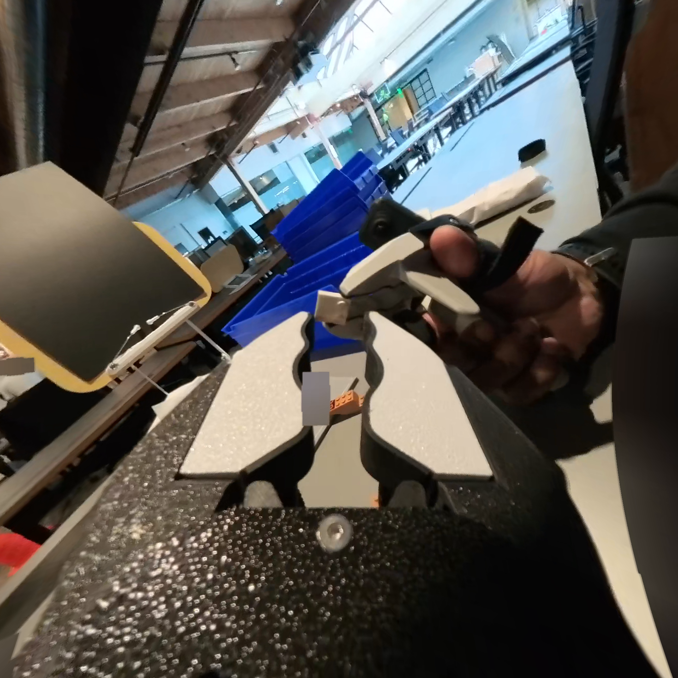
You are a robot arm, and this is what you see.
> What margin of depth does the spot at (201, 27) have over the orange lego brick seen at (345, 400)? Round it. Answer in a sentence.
The difference in camera distance, the spot at (201, 27) minus the orange lego brick seen at (345, 400), is 333 centimeters.
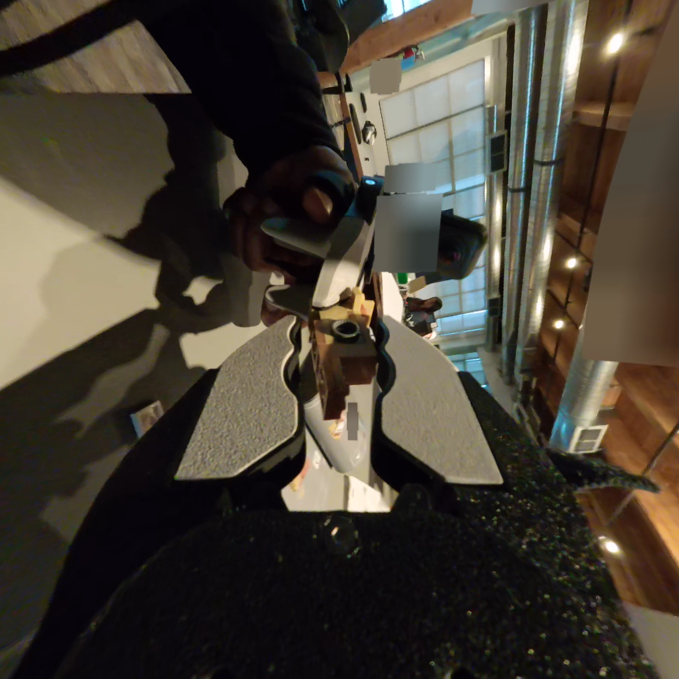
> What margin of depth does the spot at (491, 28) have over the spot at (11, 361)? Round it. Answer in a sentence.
The difference in camera distance, the spot at (491, 28) minus the spot at (11, 361), is 419 centimeters.
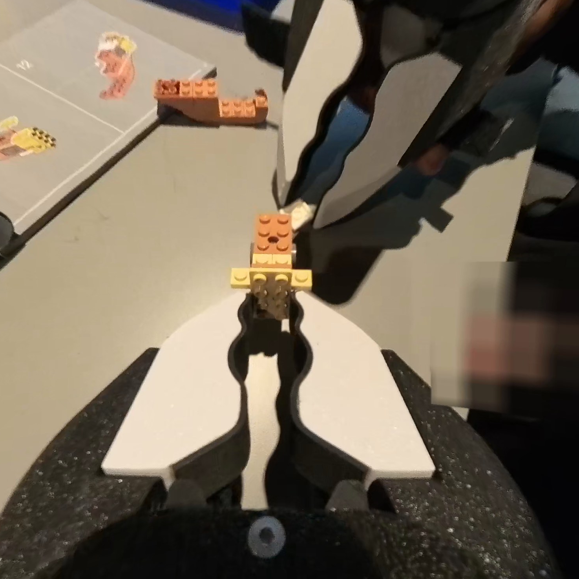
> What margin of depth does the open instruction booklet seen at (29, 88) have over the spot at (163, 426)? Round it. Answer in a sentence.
The difference in camera distance, the open instruction booklet seen at (29, 88) minus the spot at (163, 426), is 15 centimeters.
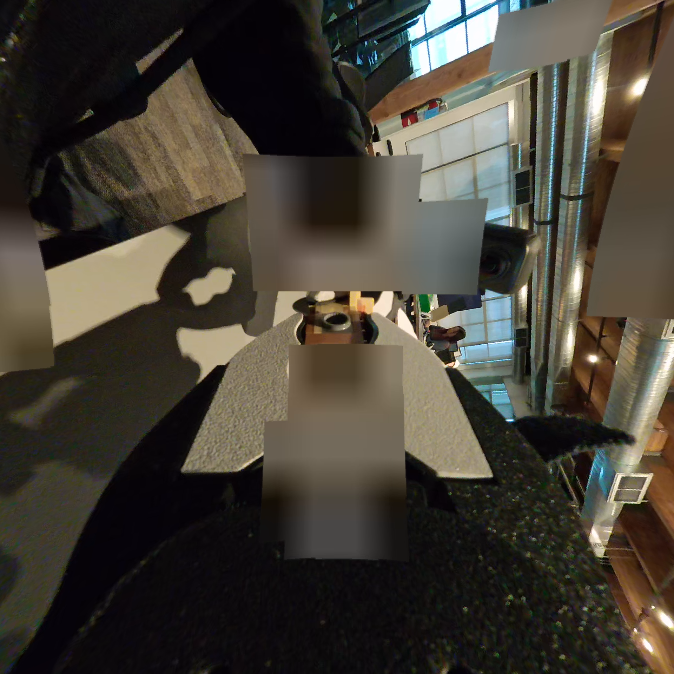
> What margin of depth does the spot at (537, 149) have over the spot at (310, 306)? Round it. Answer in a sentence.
The difference in camera distance, the spot at (537, 149) minus the spot at (310, 306), is 422 centimeters.
